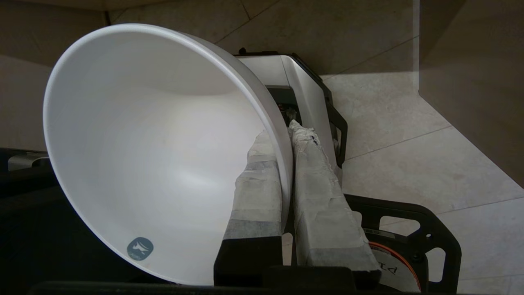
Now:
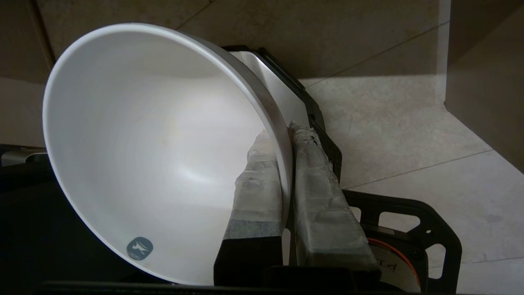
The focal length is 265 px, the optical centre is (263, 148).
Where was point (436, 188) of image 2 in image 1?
[416, 155]
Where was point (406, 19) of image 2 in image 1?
[391, 33]
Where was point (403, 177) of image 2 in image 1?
[391, 147]
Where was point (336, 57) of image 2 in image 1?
[342, 60]
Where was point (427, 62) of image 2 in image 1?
[406, 63]
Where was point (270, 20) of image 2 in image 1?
[294, 33]
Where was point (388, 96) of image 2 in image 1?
[379, 87]
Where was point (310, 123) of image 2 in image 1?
[326, 104]
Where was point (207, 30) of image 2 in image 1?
[246, 40]
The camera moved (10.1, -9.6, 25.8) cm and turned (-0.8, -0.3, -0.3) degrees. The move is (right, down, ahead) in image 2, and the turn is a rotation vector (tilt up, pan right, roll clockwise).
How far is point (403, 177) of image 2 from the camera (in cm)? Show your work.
Match in image 1: (391, 147)
Lens distortion: small
With the camera's turn undone = (391, 147) rotated by (0.8, 0.3, 0.3) degrees = (393, 144)
Shift in y = 144 − 177 = -33 px
Pixels from centre = 144 − 148 = -4 px
Depth = (focal length × move down − pixels from centre × move ahead) ÷ shift = (265 × (-9.6) − (-4) × 25.8) ÷ (-33) = (-2544 − (-103.2)) ÷ (-33) = -2440.8 ÷ (-33) = 74.0 cm
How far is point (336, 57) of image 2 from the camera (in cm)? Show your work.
Match in image 1: (342, 60)
Lens distortion: small
With the camera's turn undone = (342, 60) rotated by (0.8, 0.3, 0.3) degrees = (344, 56)
Shift in x = 344 − 336 = 8 px, too small to triangulate
Estimated depth ≈ 67.7 cm
